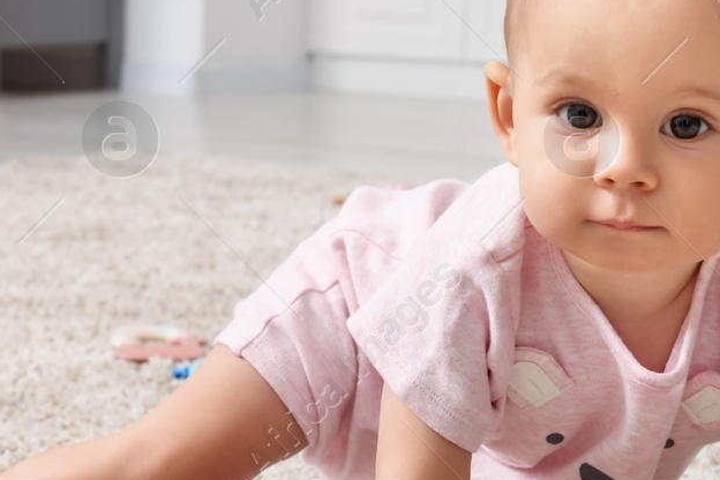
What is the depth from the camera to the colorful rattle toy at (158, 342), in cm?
129.6
